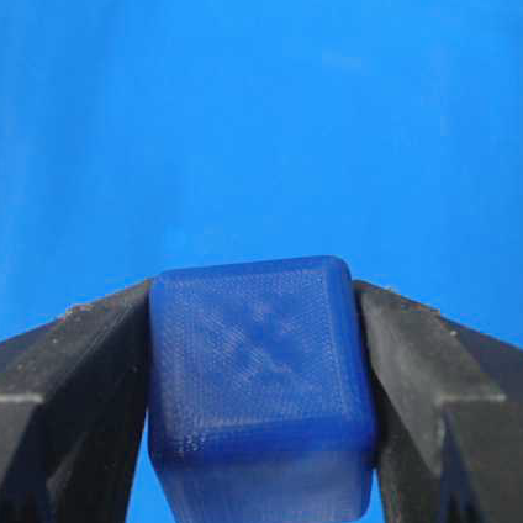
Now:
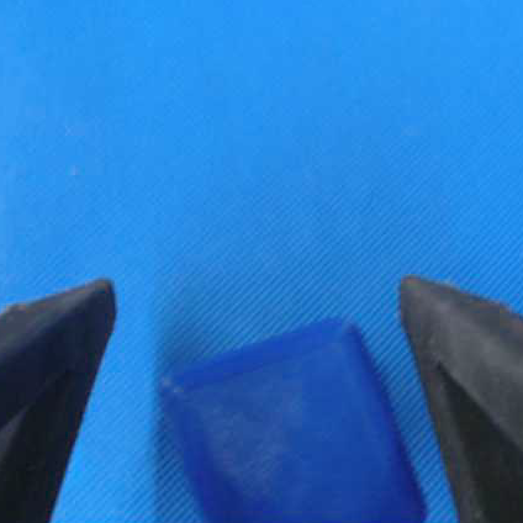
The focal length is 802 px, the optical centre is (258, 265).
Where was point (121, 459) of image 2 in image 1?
[192, 245]
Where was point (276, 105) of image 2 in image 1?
[266, 112]
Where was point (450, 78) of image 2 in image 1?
[342, 110]
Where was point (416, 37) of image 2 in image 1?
[328, 91]
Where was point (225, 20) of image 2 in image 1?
[245, 73]
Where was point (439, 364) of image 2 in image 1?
on the gripper
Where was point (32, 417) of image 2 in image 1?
on the gripper
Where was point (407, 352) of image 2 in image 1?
on the gripper
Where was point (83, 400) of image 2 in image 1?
on the gripper
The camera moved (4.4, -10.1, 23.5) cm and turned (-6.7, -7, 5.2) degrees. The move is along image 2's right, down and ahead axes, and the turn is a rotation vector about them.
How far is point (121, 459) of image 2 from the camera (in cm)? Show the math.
In image 1: (192, 245)
Lens distortion: small
With the camera's turn undone = (192, 245) rotated by (6.7, 7, -5.2) degrees = (284, 152)
Disparity in y = 152 − 459 = -307 px
Pixels from centre = 152 − 265 = -113 px
Depth = (focal length × move down − pixels from centre × move ahead) ÷ disparity = (802 × (-10.1) − (-113) × 23.5) ÷ (-307) = (-8100.2 − (-2655.5)) ÷ (-307) = -5444.7 ÷ (-307) = 17.7 cm
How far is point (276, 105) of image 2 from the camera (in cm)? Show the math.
In image 1: (266, 112)
Lens distortion: small
With the camera's turn undone = (266, 112) rotated by (6.7, 7, -5.2) degrees = (347, 6)
Disparity in y = 6 − 105 = -99 px
Pixels from centre = 6 − 265 = -259 px
Depth = (focal length × move down − pixels from centre × move ahead) ÷ disparity = (802 × (-10.1) − (-259) × 23.5) ÷ (-99) = (-8100.2 − (-6086.5)) ÷ (-99) = -2013.7 ÷ (-99) = 20.3 cm
